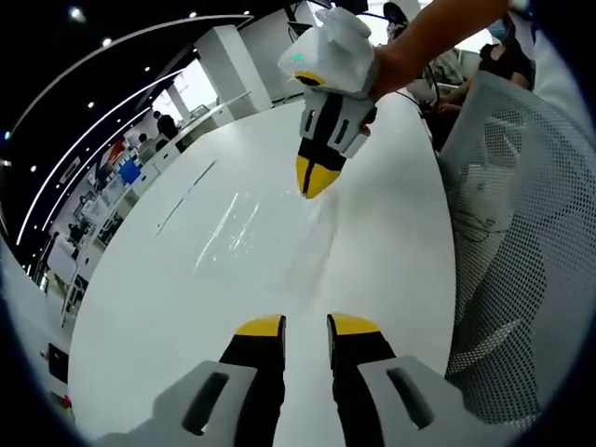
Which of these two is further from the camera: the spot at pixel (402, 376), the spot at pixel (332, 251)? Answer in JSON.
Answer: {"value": "spot at pixel (332, 251)"}
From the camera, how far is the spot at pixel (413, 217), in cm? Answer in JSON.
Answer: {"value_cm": 20.1}
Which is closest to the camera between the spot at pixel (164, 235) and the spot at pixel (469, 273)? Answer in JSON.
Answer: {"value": "spot at pixel (469, 273)"}
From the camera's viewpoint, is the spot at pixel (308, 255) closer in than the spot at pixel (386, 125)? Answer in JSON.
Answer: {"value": true}
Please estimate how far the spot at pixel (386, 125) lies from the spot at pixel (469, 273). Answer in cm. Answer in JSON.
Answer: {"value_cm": 34.0}
